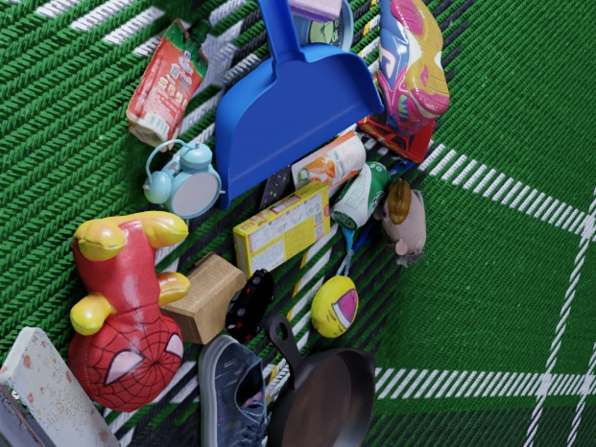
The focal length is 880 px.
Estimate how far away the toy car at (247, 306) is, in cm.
103.4
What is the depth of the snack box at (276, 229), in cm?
114.2
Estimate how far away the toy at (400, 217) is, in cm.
130.7
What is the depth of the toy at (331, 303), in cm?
128.3
